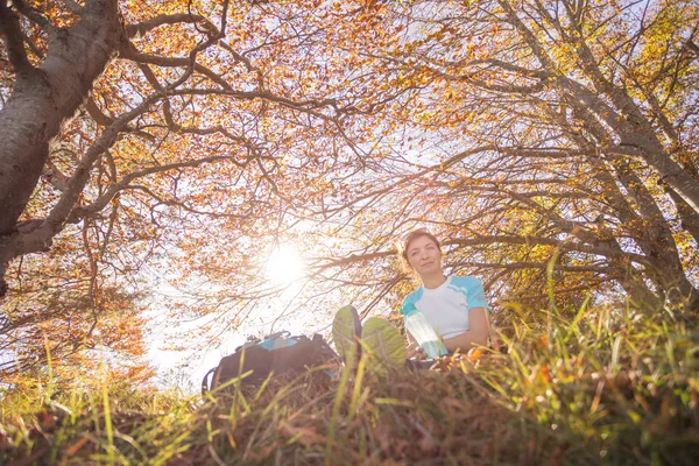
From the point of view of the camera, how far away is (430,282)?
127 inches

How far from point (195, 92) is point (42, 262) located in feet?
22.4

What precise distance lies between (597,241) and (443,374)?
5328 millimetres

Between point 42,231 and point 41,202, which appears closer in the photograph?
point 42,231

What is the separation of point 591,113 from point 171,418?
6707 millimetres

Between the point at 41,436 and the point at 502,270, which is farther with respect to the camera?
the point at 502,270

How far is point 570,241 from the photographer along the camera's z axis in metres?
5.45

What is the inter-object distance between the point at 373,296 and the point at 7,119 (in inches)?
186

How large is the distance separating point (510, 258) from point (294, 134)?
13.3ft

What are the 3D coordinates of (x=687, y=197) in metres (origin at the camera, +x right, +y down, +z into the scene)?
(4.58, -0.48, 4.81)

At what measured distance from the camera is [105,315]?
8.16 metres

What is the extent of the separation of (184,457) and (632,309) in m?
1.68

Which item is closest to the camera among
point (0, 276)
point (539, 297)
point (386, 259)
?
point (0, 276)

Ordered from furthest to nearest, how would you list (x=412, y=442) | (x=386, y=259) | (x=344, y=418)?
(x=386, y=259) → (x=344, y=418) → (x=412, y=442)

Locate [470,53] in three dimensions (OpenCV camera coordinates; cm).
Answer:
(164, -244, 482)

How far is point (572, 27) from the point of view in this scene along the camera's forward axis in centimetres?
512

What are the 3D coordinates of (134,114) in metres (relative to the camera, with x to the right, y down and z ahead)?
(-1.99, -1.10, 3.29)

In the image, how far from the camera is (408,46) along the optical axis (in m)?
4.44

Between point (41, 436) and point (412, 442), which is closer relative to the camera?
point (412, 442)

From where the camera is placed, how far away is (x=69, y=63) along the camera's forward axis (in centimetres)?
314

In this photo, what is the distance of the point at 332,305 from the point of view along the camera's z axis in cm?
635

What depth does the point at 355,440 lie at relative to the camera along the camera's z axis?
0.91 meters

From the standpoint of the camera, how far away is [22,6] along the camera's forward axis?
9.98ft
